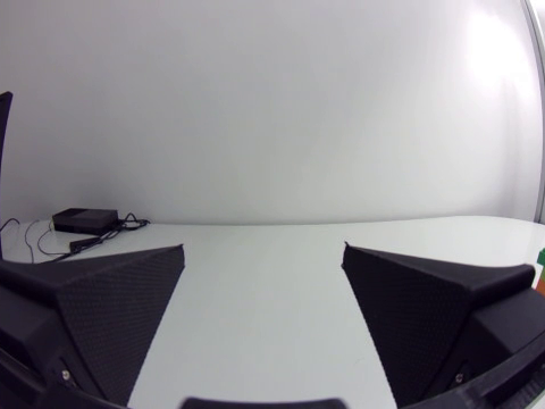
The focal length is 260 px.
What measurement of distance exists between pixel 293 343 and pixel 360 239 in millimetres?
427

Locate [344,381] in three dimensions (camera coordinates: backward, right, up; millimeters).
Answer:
(-247, 87, -212)

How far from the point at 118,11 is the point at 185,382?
3.430 ft

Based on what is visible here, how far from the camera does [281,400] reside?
0.741 ft

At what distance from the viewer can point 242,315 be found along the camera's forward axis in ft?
1.263

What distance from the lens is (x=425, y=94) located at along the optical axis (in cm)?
70.6

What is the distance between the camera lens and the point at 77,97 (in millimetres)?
678

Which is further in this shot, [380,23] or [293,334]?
[380,23]

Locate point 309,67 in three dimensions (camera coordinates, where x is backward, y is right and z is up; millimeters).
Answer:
(-685, 114, 403)

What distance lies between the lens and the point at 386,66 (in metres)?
0.681

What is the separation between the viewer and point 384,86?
0.701 meters

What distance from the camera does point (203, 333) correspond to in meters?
0.336

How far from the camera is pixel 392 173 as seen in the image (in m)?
0.781

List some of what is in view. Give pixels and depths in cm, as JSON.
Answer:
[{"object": "black box", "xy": [86, 219], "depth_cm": 65.9}]

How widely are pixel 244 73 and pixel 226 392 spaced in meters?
0.753

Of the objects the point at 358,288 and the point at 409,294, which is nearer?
the point at 409,294

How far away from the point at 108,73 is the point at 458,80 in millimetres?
1254

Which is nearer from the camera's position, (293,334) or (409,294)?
(409,294)
